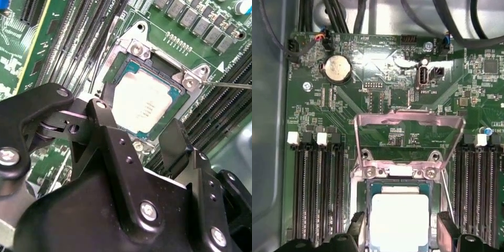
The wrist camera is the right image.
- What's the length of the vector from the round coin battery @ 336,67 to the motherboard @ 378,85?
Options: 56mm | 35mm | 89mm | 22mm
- 35mm
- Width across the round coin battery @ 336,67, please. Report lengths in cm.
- 2.2cm
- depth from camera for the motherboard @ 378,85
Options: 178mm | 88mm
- 178mm
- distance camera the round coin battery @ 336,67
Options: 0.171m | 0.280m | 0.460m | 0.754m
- 0.171m
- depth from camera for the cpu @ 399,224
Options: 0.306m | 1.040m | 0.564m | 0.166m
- 0.166m
